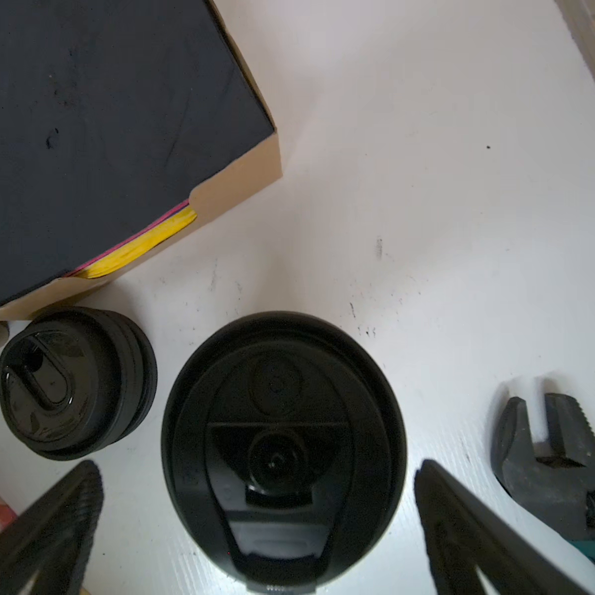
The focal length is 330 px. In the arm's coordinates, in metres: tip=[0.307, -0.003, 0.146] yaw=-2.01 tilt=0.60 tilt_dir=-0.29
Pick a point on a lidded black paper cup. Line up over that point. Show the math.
Lidded black paper cup: pixel (283, 443)
Where the gripper would land: (259, 467)
Error right in the picture ≈ 0.008 m
Error up in the picture ≈ 0.007 m
Picture right, in the arm's axes = (cos(yaw), sin(yaw)) = (cos(-2.01), sin(-2.01)) = (-0.425, -0.905)
Picture up, in the arm's axes = (-sin(yaw), cos(yaw)) = (0.905, -0.425)
Move = error right * picture right + error up * picture up = 0.008 * (-0.425, -0.905) + 0.007 * (0.905, -0.425) = (0.003, -0.010) m
New position = tip + move = (0.307, -0.003) + (0.003, -0.010) = (0.310, -0.013) m
Distance to move = sqrt(0.003^2 + (-0.010)^2) = 0.010 m
Lined up already (within 0.02 m)? 0.010 < 0.02, so yes
